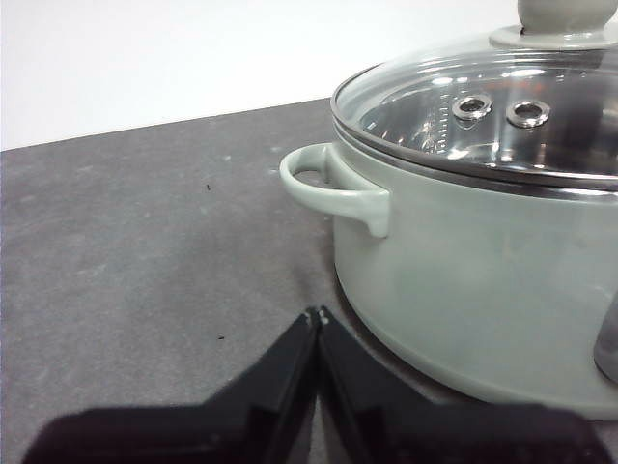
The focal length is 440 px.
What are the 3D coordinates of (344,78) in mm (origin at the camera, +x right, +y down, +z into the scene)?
(50, -273, 779)

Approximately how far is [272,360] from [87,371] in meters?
0.248

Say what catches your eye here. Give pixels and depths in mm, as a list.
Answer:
- steamer (484, 281): 188 mm

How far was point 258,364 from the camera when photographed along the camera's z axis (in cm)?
9.5

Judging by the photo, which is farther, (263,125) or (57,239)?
(263,125)

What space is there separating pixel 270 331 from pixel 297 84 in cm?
56.0

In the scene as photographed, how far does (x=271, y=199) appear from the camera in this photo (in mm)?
468

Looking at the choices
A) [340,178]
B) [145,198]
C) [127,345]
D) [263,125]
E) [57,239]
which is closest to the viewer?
[340,178]

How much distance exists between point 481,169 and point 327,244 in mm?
230

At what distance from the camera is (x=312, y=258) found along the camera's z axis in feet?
1.219

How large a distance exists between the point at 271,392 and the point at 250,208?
0.382 meters

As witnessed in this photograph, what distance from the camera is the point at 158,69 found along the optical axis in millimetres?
692

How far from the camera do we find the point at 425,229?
0.193 m

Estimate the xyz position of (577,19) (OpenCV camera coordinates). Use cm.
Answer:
(12.4, -10.1, 20.7)

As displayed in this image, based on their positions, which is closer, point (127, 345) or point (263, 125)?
point (127, 345)

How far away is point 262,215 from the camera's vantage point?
1.450 ft

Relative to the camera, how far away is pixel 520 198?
0.529ft

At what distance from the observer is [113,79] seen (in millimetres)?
683
